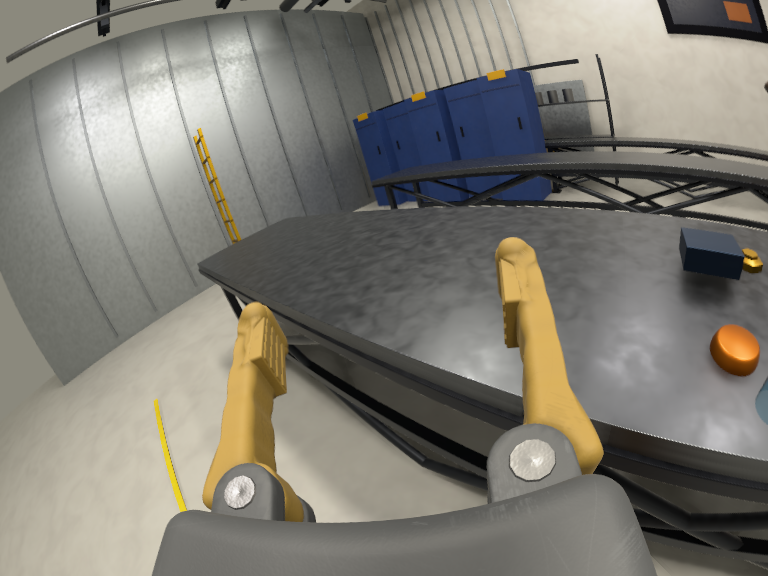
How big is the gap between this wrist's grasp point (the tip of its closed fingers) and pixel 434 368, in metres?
0.437

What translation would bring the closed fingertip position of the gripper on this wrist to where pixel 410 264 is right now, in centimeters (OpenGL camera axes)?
(8.4, 7.8, -83.4)

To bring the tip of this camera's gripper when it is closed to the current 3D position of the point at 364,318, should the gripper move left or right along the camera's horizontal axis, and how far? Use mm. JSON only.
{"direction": "left", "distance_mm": 47}

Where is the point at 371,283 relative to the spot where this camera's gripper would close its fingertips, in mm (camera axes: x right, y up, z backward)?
(-37, 18, -788)

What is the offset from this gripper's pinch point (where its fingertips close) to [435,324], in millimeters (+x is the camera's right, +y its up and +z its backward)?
(111, -74, -514)

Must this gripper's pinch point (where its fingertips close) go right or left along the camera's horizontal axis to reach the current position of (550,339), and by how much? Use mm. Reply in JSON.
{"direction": "right", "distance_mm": 46}

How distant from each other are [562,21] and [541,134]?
9.009ft

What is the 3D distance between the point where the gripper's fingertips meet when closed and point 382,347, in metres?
0.514

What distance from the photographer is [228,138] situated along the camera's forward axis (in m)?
4.664

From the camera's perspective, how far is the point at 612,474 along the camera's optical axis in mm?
479

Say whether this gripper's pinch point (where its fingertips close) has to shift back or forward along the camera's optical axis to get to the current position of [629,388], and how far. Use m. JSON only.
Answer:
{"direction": "forward", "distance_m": 0.207}

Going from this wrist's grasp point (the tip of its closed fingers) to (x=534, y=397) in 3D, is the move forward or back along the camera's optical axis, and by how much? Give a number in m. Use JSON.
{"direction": "back", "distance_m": 0.073}

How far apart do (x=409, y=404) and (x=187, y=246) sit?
4.778 meters

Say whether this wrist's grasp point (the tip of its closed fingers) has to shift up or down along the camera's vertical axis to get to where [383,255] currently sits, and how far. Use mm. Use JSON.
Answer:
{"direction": "up", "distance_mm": 121}

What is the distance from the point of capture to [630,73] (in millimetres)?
3190

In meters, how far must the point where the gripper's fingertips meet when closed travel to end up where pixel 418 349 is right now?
0.475

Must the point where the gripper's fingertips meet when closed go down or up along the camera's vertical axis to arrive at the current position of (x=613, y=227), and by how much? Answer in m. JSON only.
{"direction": "up", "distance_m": 0.202}

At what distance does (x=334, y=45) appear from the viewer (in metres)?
5.659

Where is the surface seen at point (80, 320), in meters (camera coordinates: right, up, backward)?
(-4.954, -0.530, -3.267)

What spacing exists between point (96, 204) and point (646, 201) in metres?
7.225
